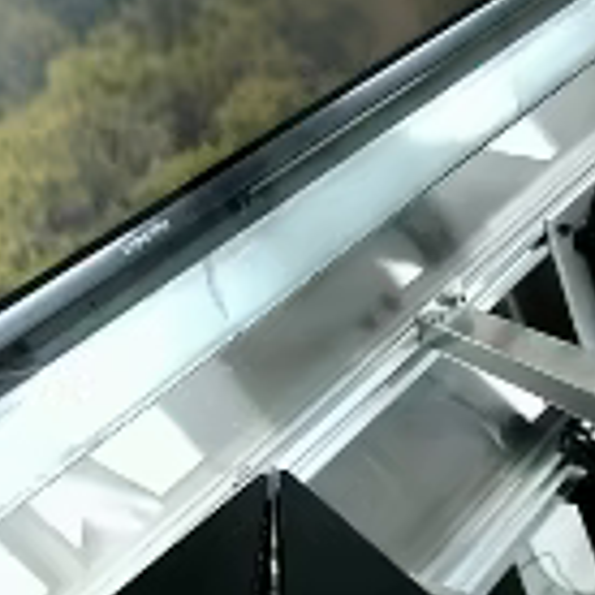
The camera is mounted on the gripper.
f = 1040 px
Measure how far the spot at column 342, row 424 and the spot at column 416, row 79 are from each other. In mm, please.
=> 201 mm
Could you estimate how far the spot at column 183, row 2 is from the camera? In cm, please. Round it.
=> 47 cm
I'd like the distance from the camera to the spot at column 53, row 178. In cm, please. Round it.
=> 43 cm
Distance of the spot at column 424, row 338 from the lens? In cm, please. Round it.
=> 53 cm
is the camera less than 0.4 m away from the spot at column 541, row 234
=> no
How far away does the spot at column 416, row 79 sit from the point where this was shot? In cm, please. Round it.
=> 58 cm
